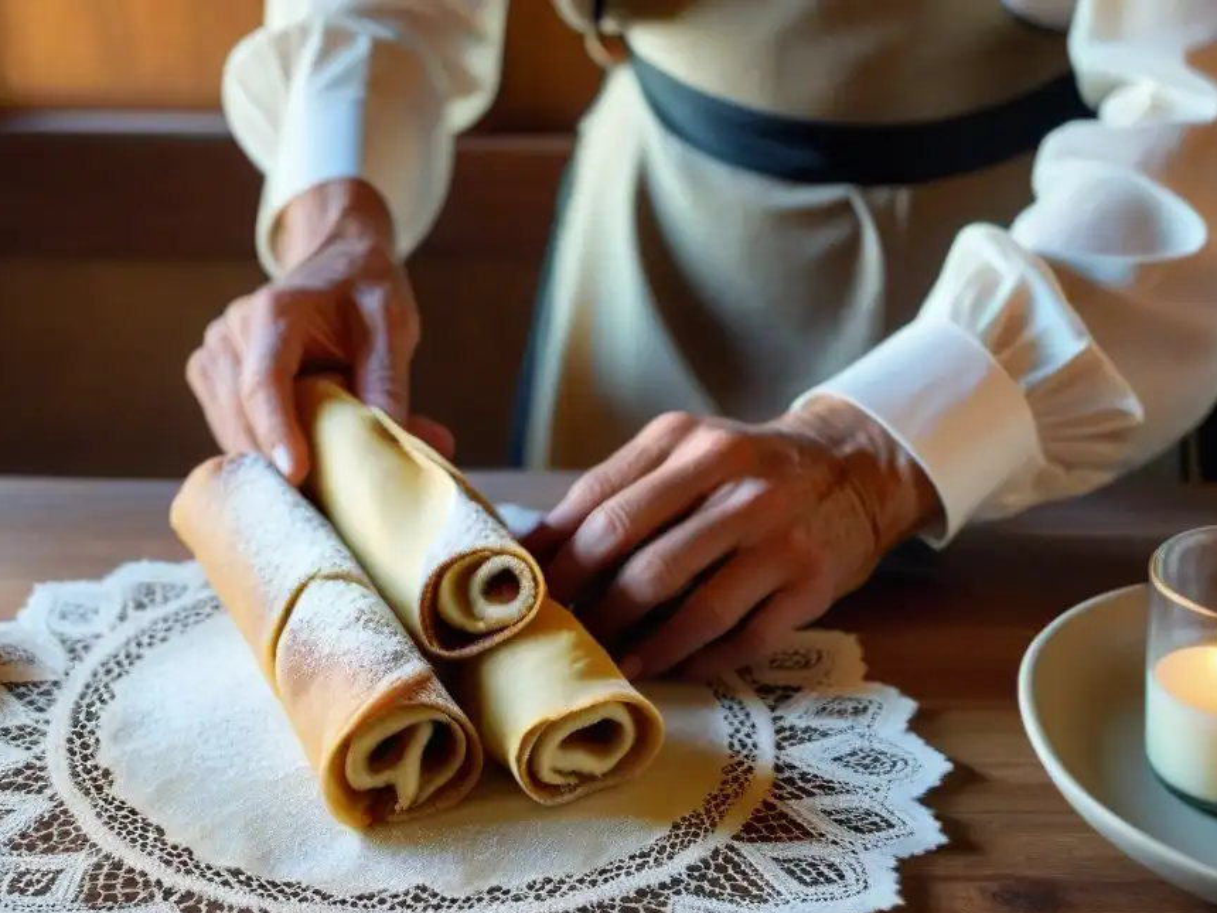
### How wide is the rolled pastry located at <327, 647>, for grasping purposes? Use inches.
The span of the rolled pastry located at <327, 647> from edge to edge is 2.0 inches.

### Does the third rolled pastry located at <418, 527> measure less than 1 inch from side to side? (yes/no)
no

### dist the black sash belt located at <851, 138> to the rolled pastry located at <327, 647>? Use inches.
The distance separating the black sash belt located at <851, 138> and the rolled pastry located at <327, 647> is roughly 16.8 inches.

